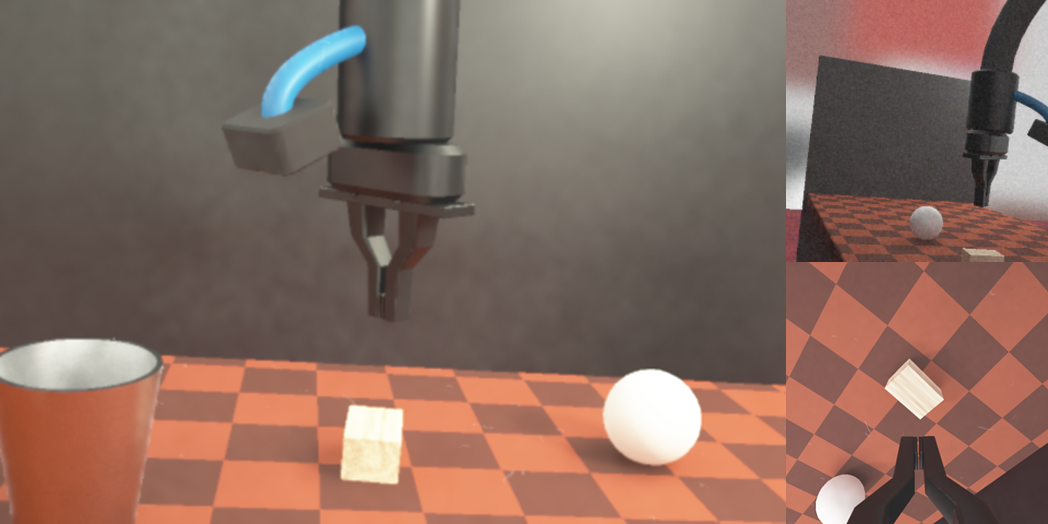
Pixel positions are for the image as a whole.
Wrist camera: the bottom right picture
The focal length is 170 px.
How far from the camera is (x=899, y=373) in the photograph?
0.155 meters

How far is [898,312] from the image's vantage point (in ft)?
0.516

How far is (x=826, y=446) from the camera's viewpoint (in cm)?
22.2

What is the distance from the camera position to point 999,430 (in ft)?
0.685

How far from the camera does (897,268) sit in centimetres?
14.4

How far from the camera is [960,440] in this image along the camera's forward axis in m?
0.216

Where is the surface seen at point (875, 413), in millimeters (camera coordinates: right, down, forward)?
(-48, 24, 201)

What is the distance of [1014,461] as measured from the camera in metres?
0.228

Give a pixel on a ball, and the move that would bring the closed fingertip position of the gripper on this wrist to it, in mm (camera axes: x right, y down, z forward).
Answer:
[839,499], offset (-89, 88, 86)

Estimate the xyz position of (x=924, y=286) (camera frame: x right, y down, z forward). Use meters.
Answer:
(0.006, -0.091, 0.149)

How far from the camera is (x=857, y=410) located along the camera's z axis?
199 mm

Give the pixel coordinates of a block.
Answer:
(914,389)
